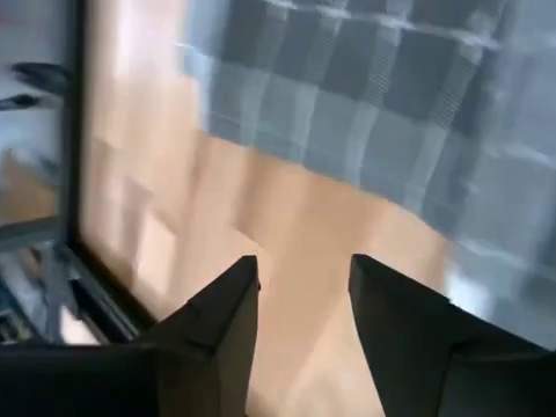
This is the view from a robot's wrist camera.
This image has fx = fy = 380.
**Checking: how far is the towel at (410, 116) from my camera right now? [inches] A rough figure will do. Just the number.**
6

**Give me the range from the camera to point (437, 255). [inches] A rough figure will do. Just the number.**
7

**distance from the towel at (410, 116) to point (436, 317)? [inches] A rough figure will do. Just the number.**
4

